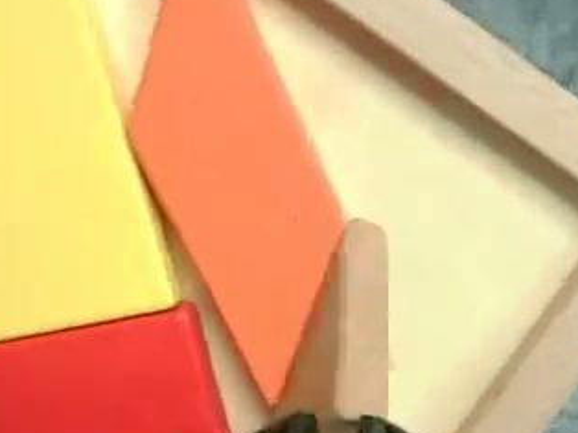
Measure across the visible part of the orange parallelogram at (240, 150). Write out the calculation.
Physical span ≈ 2.6 cm
Opposite edges: (152, 192), (302, 122)
Apparent span = √((302 − 152)² + (192 − 122)²) = 166 px
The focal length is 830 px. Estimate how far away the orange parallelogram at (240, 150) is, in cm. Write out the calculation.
Distance from the camera = focal length × physical span / apparent span = 830 × 2.6 / 166 = 13.0 cm
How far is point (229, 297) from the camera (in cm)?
13.6
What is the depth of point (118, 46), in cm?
12.8
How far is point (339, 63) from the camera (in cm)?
13.1
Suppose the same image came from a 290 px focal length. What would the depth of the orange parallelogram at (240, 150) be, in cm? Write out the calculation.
Distance from the camera = focal length × physical span / apparent span = 290 × 2.6 / 166 = 4.5 cm
